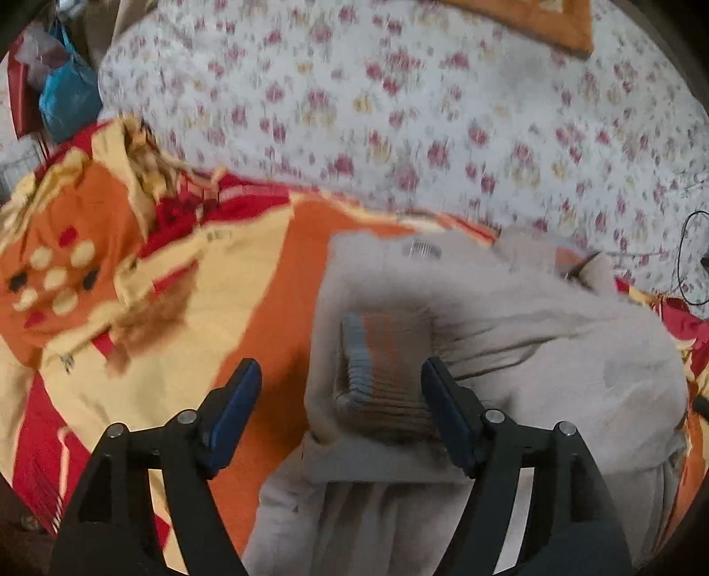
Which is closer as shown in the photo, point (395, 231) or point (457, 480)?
point (457, 480)

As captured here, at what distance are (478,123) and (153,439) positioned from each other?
1.248ft

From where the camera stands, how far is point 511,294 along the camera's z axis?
0.630 ft

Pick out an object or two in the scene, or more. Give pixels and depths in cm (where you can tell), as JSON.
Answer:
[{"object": "blue bag", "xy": [66, 97]}, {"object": "striped ribbed cuff", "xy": [385, 359]}, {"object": "large beige garment", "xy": [509, 336]}, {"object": "white floral bedsheet", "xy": [399, 110], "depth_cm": 26.5}, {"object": "orange patterned cushion", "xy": [540, 22]}]

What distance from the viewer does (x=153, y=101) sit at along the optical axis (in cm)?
30.0

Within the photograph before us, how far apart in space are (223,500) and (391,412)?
0.113 meters

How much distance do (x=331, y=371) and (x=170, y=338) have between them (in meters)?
0.126

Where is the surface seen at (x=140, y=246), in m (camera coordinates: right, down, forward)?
(-0.231, -0.051, 0.248)

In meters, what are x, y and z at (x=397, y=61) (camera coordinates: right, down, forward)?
(0.069, -0.282, 0.244)

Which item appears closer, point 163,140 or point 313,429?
point 313,429

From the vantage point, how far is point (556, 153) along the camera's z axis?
0.235 metres

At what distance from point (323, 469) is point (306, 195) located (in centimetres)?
24.9

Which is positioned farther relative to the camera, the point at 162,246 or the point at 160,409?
the point at 162,246

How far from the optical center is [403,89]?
0.839 ft

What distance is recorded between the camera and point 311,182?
0.320 m

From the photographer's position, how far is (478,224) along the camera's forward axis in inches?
11.71

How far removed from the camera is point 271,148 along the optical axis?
308 mm

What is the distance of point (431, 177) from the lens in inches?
11.24
